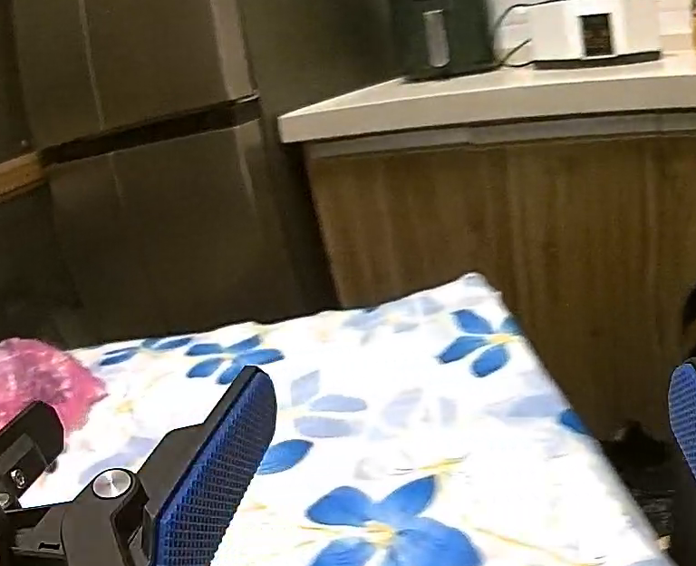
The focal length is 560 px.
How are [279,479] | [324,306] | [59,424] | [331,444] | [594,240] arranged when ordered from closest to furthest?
[59,424]
[279,479]
[331,444]
[594,240]
[324,306]

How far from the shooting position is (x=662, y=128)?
68.0 centimetres

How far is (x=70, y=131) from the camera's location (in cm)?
110.2

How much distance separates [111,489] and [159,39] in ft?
3.12

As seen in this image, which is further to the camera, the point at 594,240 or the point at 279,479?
the point at 594,240

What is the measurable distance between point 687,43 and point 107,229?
4.463 feet

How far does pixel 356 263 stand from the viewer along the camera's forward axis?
1042 mm

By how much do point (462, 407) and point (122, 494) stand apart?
329 millimetres

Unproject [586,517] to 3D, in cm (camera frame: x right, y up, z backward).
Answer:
(12.3, -13.2, -26.3)

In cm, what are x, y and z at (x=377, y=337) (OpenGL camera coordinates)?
(2.6, -5.0, -50.7)

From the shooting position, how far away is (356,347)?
19.48 inches

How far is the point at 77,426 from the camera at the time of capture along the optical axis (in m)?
0.42

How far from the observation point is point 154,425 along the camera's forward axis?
16.28 inches

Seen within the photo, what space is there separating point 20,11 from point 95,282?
0.69 meters

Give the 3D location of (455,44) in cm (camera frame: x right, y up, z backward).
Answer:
(20.8, 48.9, -104.6)

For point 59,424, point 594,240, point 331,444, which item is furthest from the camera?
point 594,240

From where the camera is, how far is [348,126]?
35.51 inches

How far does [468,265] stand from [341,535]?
0.70 m

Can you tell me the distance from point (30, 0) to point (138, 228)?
2.042ft

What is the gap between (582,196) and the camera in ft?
2.56

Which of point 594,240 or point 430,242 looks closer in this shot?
point 594,240

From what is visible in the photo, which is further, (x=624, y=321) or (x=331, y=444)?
(x=624, y=321)

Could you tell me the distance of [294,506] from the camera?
0.31 m
